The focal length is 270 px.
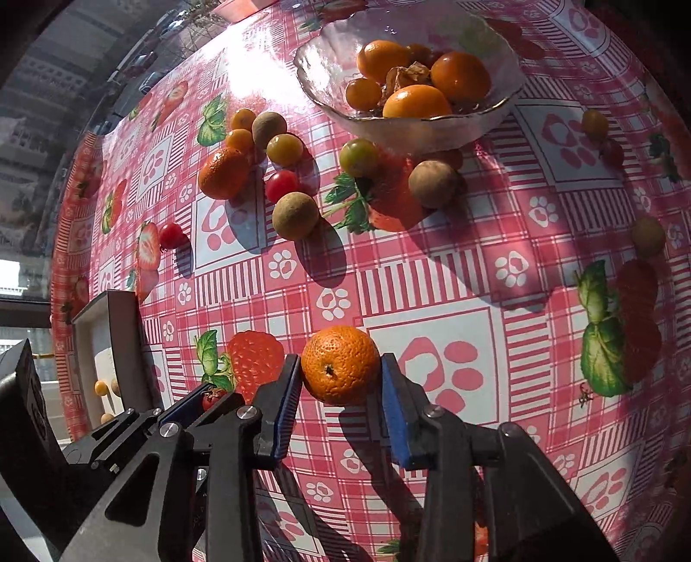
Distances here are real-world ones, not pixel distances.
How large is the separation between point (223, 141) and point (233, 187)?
77mm

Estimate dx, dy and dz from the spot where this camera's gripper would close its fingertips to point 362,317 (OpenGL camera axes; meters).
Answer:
(0.011, 0.025, -0.011)

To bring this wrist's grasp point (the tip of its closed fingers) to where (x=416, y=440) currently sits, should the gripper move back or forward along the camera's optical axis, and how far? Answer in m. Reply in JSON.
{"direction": "back", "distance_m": 0.062}

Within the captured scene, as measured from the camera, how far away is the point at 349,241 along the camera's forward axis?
5.71 inches

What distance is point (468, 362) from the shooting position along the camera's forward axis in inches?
4.69

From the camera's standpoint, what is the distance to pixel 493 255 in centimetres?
11.8

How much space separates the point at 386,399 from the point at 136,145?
0.463 m

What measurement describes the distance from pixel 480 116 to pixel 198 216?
20.7 cm

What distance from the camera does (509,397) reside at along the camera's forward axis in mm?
110

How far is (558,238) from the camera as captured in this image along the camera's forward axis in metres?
0.104

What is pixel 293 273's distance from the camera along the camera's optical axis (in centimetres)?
15.6

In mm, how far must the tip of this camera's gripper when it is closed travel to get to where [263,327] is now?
60

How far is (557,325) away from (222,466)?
0.504ft

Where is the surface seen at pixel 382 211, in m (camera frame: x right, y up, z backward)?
(0.024, 0.046, -0.140)

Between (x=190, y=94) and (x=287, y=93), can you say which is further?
(x=190, y=94)

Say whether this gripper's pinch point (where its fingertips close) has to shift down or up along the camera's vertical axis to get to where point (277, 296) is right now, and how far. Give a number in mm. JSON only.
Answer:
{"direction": "up", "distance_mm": 36}

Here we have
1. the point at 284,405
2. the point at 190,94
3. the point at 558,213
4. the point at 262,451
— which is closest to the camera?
the point at 262,451

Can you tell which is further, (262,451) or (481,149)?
(481,149)

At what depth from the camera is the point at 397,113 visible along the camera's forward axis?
0.107m

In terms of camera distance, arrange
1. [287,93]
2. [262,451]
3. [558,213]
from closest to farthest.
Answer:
[262,451]
[558,213]
[287,93]

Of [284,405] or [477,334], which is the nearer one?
[284,405]

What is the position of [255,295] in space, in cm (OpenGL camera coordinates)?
(-5.4, 0.0, -16.5)

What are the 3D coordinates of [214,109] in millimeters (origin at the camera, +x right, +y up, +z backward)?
(-128, 191, -202)

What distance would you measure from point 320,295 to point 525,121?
0.174 metres

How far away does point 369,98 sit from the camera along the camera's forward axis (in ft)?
0.419

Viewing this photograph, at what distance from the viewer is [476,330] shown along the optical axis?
11.9cm

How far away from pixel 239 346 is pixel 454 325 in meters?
0.133
